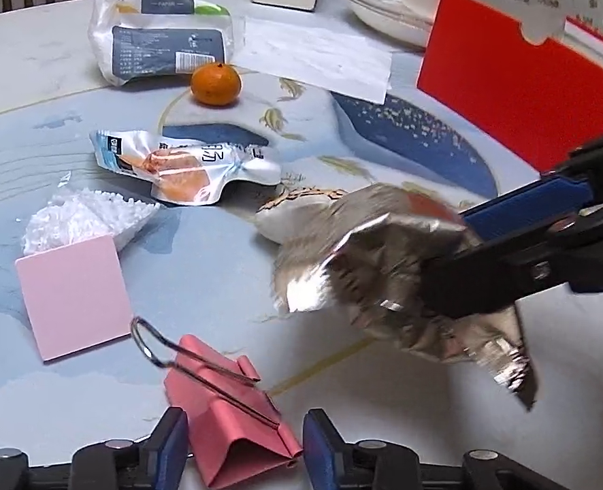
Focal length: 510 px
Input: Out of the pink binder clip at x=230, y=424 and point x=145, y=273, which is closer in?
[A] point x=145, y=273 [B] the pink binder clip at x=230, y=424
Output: [B]
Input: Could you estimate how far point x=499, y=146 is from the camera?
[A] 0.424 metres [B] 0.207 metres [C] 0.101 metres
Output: [A]
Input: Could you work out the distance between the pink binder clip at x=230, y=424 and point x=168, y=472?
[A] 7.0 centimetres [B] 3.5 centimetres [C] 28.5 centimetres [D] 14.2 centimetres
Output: [B]
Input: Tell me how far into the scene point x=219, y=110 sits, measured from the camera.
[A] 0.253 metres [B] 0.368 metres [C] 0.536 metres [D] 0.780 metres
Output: [B]
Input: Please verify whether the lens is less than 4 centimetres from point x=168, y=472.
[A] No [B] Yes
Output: [A]
